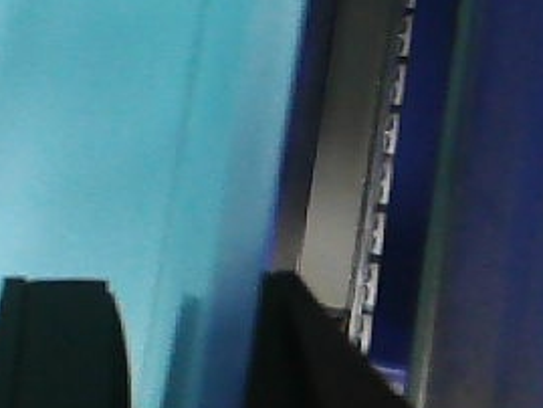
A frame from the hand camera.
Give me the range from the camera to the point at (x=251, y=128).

9.9 cm

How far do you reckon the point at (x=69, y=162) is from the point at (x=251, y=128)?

11.4 cm

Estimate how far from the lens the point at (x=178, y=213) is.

21.3 cm

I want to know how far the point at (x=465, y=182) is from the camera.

19.8 cm

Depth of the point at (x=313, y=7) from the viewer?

28.9 cm

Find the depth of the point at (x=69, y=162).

20.6 cm

